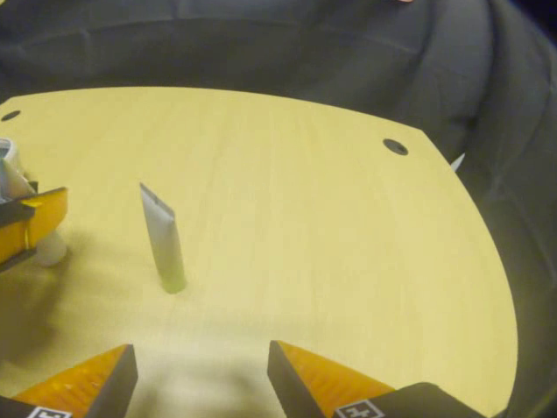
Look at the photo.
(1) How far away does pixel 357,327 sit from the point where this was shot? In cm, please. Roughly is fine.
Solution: approx. 22 cm
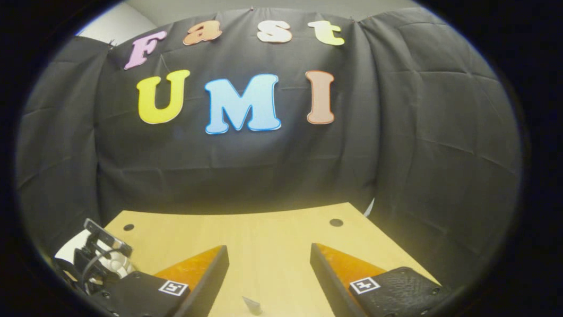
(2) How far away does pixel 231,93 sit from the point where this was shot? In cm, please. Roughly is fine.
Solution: approx. 70 cm
